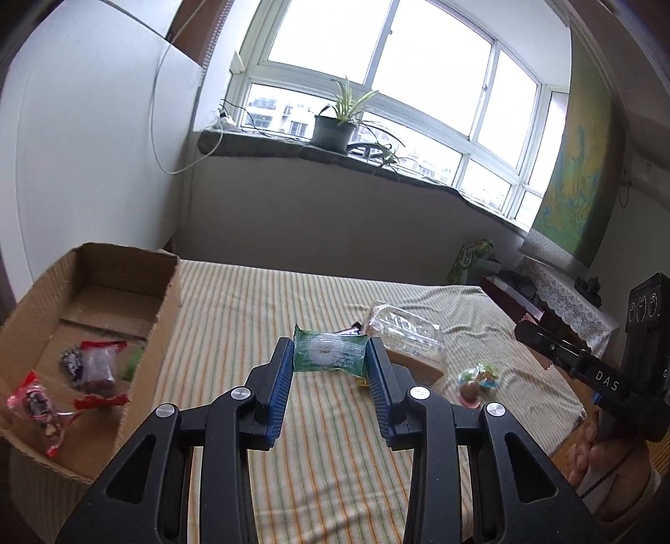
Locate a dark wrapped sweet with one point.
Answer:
(73, 362)

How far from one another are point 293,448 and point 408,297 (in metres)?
0.348

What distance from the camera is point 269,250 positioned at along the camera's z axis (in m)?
0.821

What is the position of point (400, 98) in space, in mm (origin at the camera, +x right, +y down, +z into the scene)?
(445, -1149, 1309)

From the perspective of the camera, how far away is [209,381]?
208 millimetres

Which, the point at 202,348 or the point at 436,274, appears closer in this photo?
the point at 202,348

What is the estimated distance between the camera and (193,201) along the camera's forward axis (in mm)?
688

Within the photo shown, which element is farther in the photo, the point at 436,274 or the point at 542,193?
the point at 542,193

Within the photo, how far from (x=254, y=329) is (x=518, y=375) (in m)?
0.416

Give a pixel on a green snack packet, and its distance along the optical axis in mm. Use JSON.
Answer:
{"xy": [329, 355], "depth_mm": 118}

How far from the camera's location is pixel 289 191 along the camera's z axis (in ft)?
2.432

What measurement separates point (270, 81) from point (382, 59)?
69.6 centimetres

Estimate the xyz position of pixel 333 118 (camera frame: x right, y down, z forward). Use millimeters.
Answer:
(10, -513, 711)

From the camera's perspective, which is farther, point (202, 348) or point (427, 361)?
point (427, 361)

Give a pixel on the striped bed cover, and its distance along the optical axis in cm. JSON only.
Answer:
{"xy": [260, 301], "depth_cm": 33.3}

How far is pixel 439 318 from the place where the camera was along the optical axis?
1.390ft

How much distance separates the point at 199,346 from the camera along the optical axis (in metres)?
0.240

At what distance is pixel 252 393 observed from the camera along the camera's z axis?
7.5 centimetres

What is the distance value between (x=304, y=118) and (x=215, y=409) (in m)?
1.560

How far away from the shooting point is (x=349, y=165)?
0.739 meters
